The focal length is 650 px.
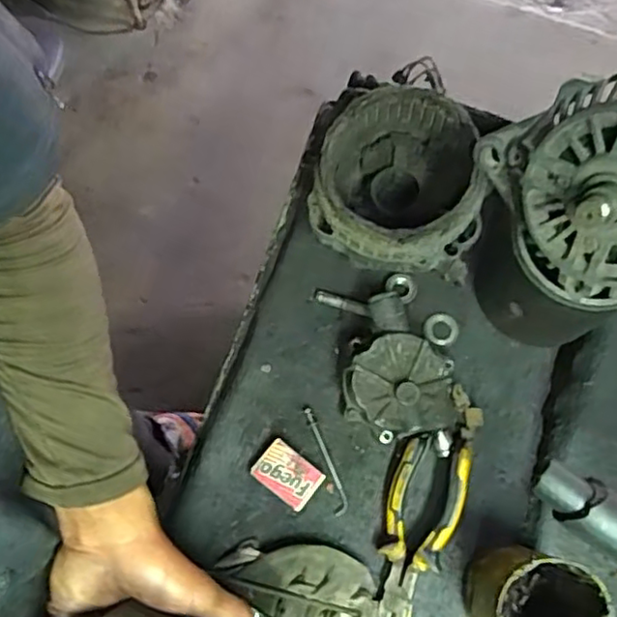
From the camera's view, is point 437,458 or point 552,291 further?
point 437,458

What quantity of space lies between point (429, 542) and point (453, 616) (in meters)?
0.067

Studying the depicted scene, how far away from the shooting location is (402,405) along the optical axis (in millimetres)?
514

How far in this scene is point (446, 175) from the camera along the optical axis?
1.825ft

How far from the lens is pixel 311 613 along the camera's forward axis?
20.03 inches

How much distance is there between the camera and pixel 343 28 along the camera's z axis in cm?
173.5

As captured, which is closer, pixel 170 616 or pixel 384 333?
pixel 170 616

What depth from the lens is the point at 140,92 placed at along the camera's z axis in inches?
62.38

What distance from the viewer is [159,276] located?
4.935 ft

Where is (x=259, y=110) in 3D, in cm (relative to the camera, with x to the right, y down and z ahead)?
(-11.7, -47.1, 158.3)

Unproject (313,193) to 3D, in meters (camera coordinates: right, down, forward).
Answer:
(0.004, -0.092, 0.534)

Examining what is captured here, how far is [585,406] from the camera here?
22.57 inches

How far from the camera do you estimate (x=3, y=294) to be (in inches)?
14.90

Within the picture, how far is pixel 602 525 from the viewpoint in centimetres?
30.6

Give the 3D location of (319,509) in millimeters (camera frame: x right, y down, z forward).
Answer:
(9, 170, 545)

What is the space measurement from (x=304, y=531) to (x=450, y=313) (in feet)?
0.761

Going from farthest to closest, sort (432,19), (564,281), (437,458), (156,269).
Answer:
1. (432,19)
2. (156,269)
3. (437,458)
4. (564,281)

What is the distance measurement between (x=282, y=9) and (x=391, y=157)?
1.310m

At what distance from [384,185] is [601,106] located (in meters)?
0.228

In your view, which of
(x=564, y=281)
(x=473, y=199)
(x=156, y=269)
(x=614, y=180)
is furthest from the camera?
(x=156, y=269)

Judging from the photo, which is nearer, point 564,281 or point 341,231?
point 564,281

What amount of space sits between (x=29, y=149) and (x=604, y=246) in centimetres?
33.7

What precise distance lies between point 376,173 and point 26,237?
312mm
